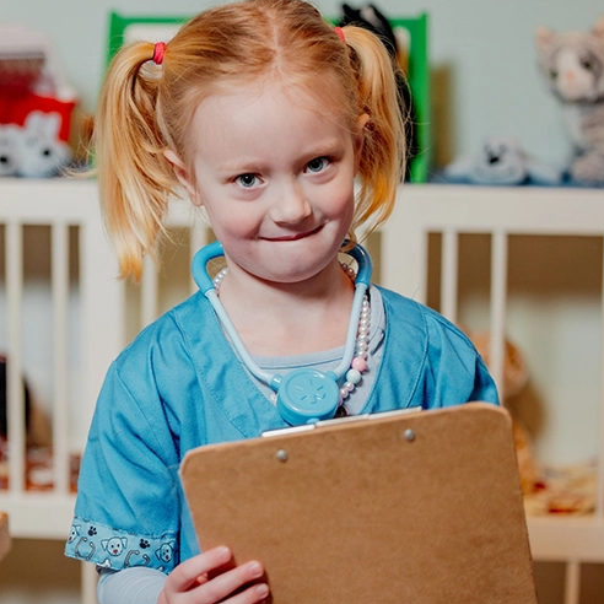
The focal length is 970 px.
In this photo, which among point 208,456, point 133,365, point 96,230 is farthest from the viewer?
point 96,230

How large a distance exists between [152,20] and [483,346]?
743 millimetres

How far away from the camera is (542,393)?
175cm

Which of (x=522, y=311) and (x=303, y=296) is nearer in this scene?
(x=303, y=296)

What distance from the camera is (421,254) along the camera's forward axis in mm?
1442

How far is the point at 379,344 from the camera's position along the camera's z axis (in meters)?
0.83

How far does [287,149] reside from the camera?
27.9 inches

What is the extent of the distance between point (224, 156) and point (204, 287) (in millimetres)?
140

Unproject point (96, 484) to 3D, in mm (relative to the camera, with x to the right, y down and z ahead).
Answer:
(-169, 150, 793)

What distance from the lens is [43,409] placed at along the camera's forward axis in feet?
5.89

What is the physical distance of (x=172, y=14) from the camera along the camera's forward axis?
5.50ft

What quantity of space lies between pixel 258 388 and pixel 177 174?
195 millimetres

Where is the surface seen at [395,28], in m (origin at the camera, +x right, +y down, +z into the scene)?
(0.15, -0.42, 1.51)

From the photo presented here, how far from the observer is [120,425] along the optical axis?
0.79 meters

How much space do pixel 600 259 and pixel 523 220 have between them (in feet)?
1.19

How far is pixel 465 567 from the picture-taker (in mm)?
664

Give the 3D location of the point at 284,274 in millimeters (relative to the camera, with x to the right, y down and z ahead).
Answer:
(-14, -22, 762)

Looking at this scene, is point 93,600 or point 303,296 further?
point 93,600

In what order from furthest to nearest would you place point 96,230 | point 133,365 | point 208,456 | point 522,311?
point 522,311, point 96,230, point 133,365, point 208,456

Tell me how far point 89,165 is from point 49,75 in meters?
0.17

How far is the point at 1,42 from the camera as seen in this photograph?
1.51m

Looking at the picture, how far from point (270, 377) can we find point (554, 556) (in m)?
0.90

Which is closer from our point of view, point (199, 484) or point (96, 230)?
point (199, 484)
